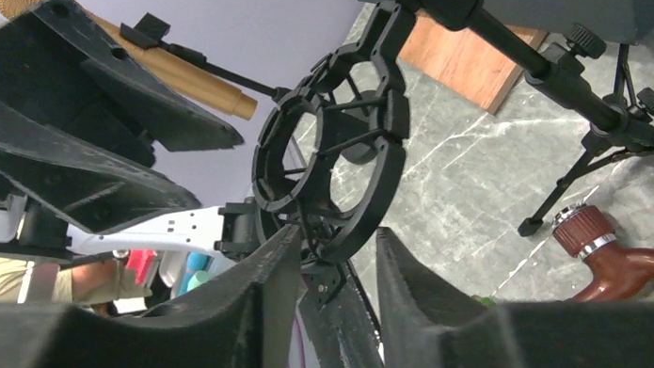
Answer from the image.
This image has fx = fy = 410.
what's the side-to-side gap from the fingers to the brown nozzle
Give it in cm. A rough figure will do. Tell me briefly.
Looks like 19 centimeters right.

For alignment with the small black tripod stand at <643, 140>, is a left correction of the hand required? (yes/no)
No

How far does the brown nozzle lie from the point of view of this shot? Give it in cm. A rough figure will do. Tell me briefly.
The depth is 28 centimeters.

Tool tip moves 5 centimeters along its heading. Still short of the small black tripod stand at <643, 140> afterwards? (yes/no)
Yes

